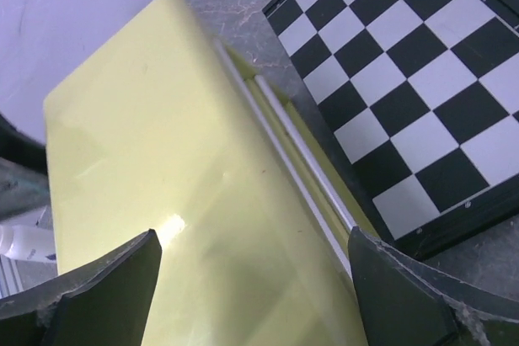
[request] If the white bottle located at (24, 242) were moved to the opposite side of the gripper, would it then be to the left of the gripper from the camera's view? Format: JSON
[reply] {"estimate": "no"}
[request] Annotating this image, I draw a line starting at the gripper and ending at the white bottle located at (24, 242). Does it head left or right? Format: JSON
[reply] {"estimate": "left"}
